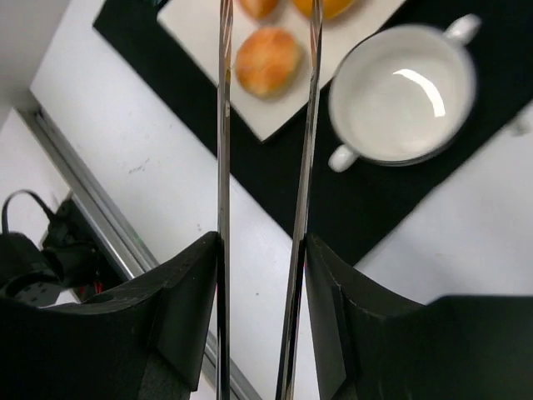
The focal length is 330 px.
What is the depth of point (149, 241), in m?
0.44
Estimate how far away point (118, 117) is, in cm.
44.8
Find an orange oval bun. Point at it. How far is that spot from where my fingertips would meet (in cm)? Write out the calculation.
Where the fingertips would meet: pixel (261, 239), depth ≈ 14.9 cm
Orange oval bun: pixel (267, 60), depth ≈ 29.8 cm
Ahead = object depth − fingertip depth = 29.8 − 14.9 = 14.9 cm
Right of the fingertips ≈ 0.0 cm
Down from the fingertips ≈ -14.4 cm
Distance = √(ahead² + right² + down²) = √(14.9² + 0.0² + (-14.4)²) = 20.7 cm
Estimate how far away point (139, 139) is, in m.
0.43
